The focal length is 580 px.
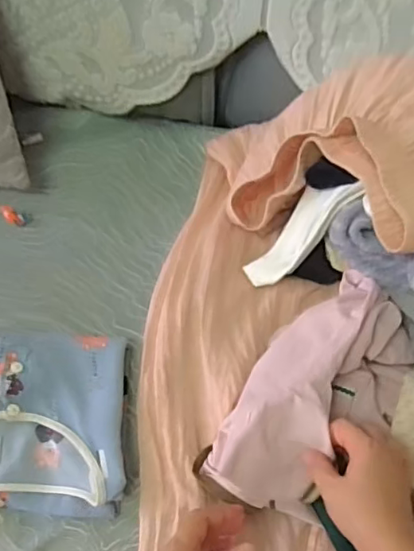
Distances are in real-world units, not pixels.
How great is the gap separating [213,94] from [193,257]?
23.6 centimetres

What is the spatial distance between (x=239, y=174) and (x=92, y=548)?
0.47 meters

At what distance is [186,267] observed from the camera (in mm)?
692

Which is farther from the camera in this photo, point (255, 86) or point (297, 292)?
point (255, 86)

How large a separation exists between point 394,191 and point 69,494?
0.42m

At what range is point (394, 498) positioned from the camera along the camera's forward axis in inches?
16.94

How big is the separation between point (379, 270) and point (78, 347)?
1.071 ft

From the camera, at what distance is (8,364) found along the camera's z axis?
2.006 feet

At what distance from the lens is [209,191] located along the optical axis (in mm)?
763

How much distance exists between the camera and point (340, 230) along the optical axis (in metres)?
0.61

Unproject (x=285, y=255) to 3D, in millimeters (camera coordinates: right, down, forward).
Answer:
(87, -18, 672)

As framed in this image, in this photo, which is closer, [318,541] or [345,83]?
[318,541]

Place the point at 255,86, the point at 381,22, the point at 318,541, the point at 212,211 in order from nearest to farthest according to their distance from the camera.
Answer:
the point at 318,541 < the point at 381,22 < the point at 212,211 < the point at 255,86

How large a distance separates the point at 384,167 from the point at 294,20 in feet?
0.72

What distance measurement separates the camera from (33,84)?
0.83 metres

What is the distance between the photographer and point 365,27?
2.188 feet

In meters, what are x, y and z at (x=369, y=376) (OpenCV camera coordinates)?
(0.165, 0.105, 0.586)

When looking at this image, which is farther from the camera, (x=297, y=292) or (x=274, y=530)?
(x=297, y=292)

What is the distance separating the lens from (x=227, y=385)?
594mm

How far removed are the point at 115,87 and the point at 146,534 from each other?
0.55m

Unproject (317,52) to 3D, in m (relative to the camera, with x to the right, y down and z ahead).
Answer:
(0.119, -0.233, 0.699)

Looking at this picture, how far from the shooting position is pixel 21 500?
56.2 cm

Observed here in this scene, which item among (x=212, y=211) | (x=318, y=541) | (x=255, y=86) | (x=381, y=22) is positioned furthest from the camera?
(x=255, y=86)
